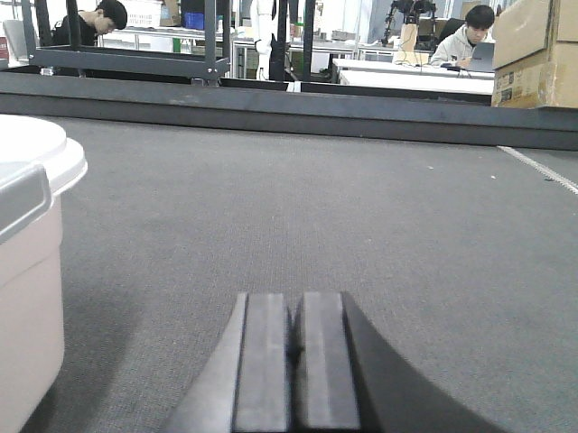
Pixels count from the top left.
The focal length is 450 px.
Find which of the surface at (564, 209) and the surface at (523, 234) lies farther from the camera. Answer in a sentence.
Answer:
The surface at (564, 209) is the more distant one.
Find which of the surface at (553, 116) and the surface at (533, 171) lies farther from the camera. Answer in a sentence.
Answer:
The surface at (553, 116) is the more distant one.
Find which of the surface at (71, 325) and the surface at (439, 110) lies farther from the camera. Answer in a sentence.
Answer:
The surface at (439, 110) is the more distant one.
